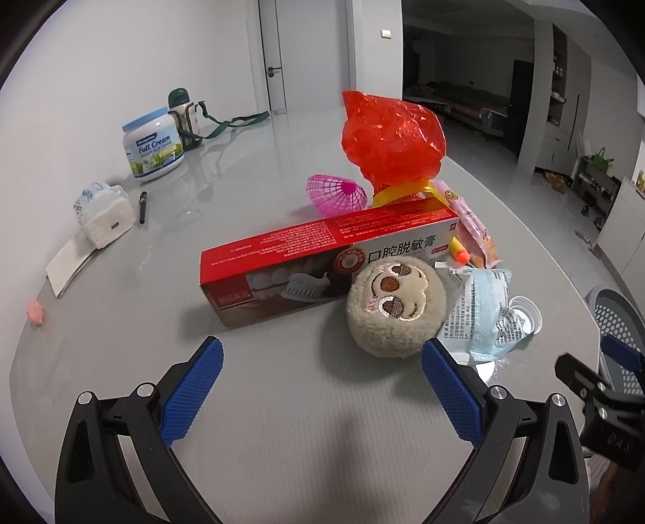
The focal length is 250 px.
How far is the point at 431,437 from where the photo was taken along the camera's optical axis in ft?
0.394

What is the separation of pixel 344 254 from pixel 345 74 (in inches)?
96.56

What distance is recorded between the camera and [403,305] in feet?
0.475

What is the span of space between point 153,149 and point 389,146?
52.6 cm

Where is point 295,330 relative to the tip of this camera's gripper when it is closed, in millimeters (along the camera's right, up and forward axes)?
(-21, -12, 54)

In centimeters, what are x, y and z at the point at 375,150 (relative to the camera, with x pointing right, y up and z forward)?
(3.7, 8.3, 15.5)

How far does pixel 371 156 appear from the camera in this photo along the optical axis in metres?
0.158

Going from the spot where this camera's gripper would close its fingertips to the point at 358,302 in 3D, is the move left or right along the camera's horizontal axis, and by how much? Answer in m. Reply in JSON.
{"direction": "right", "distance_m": 0.023}

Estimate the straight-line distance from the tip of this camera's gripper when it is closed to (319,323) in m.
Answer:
0.058

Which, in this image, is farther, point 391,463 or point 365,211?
point 365,211

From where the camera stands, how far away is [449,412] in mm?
74

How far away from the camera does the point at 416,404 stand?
0.138 m

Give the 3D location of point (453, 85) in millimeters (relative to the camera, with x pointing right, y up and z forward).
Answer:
(3130, 4417, 4054)

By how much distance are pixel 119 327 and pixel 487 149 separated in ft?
13.742

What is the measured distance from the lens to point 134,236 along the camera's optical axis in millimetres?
299

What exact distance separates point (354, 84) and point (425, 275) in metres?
2.281

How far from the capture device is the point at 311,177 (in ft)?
0.895

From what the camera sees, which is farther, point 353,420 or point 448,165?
point 448,165

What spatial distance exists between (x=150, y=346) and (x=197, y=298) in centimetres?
6.6

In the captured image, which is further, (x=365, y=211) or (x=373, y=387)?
(x=365, y=211)

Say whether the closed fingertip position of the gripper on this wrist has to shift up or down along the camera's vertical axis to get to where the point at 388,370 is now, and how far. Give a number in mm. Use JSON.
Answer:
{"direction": "down", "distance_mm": 35}

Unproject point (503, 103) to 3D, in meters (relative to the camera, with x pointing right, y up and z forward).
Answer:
(3.212, 2.964, 2.740)

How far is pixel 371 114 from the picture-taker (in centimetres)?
16.7

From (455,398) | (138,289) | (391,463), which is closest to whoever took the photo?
(455,398)

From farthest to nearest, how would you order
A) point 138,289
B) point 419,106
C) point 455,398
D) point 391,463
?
point 138,289 > point 419,106 > point 391,463 > point 455,398

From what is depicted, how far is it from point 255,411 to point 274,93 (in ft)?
8.536

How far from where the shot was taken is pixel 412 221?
0.183 metres
